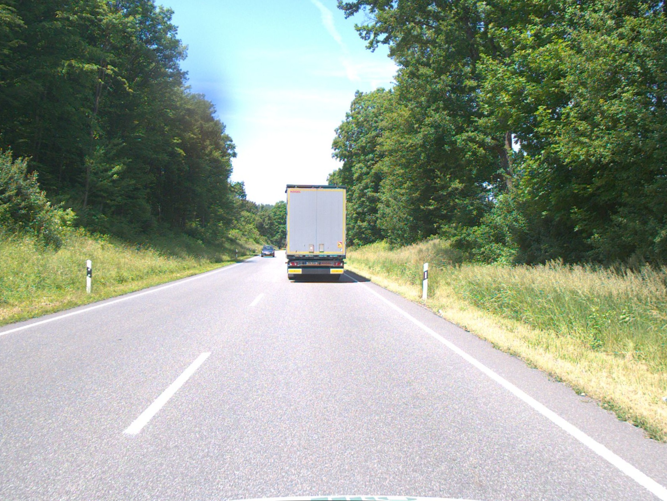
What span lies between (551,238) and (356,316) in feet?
28.5

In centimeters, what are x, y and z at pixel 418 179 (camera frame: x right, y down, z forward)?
(627, -501, 4982)

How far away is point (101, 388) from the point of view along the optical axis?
7233 millimetres

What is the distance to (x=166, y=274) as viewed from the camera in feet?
107

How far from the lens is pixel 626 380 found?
7.62 metres

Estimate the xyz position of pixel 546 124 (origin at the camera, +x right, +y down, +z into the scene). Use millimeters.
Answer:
(5382, -3035, 17014)

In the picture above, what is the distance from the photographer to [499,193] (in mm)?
30384

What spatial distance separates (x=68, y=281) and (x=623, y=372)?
64.8ft

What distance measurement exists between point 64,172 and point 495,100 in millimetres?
47019

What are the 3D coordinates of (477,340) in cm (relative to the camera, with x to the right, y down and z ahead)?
(239, 142, 1122)

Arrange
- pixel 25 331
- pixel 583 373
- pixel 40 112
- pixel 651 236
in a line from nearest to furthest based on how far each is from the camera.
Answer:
pixel 583 373 → pixel 25 331 → pixel 651 236 → pixel 40 112

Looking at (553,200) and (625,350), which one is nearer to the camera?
(625,350)

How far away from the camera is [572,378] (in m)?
7.80

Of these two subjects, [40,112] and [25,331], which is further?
[40,112]

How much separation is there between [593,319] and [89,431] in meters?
9.03

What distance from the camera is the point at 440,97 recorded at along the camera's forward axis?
28.7 m

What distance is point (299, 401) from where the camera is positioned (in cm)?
673

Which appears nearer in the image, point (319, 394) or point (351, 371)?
point (319, 394)

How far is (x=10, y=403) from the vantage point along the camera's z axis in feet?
21.2

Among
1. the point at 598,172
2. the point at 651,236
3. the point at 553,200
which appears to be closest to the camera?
the point at 651,236

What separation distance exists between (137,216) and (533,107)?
4565cm

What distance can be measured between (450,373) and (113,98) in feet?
171

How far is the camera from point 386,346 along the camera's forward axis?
1055cm
